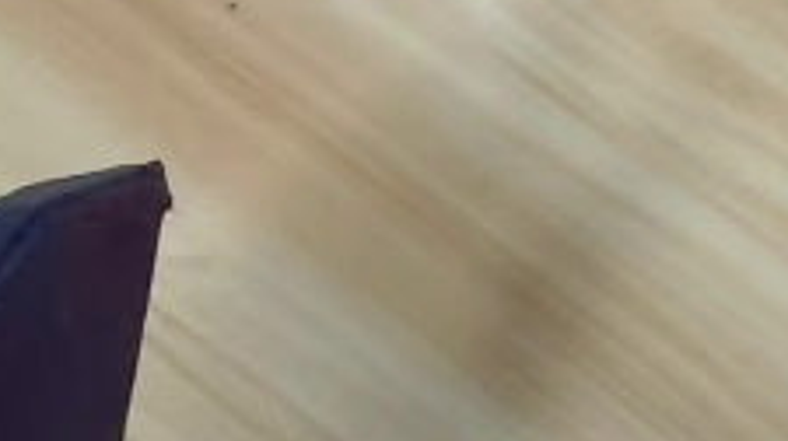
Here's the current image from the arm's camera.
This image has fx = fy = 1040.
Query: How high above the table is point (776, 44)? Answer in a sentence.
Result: Point (776, 44) is 0.0 cm above the table.
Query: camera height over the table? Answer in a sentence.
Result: The lens's height over the table is 33.4 cm.
